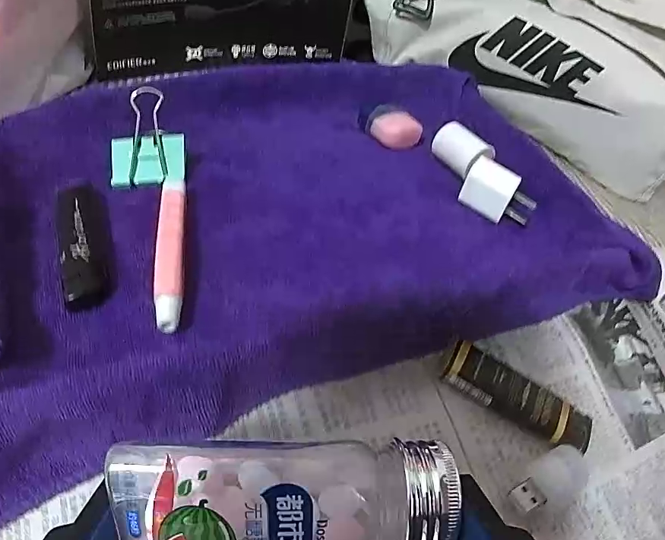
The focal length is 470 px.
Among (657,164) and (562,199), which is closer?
(562,199)

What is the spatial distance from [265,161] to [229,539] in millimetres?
223

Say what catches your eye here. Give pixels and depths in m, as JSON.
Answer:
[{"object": "pink eraser", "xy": [395, 129], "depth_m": 0.296}, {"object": "black lighter", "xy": [83, 244], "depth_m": 0.192}, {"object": "green binder clip", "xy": [147, 158], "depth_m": 0.238}, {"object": "small white USB light", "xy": [555, 482], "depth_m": 0.168}, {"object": "white plug adapter", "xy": [482, 179], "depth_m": 0.258}, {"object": "purple towel", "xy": [296, 255], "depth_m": 0.221}]

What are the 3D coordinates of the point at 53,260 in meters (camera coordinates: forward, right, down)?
(0.197, -0.133, -0.009)

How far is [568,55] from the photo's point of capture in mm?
310

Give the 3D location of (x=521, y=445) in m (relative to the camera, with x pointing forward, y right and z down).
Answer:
(0.178, 0.083, 0.072)

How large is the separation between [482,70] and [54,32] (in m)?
0.33

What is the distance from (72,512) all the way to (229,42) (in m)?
0.35

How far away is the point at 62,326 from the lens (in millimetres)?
173

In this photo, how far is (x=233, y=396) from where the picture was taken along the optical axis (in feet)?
0.51

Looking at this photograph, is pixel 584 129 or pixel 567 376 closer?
pixel 567 376

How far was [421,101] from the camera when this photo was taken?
0.34 m

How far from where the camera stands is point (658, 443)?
19.0cm

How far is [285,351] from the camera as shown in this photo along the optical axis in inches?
6.06

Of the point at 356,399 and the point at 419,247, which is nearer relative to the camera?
the point at 356,399

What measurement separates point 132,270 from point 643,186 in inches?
15.76

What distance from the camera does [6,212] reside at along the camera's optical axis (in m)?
0.20

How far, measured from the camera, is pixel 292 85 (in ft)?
0.99
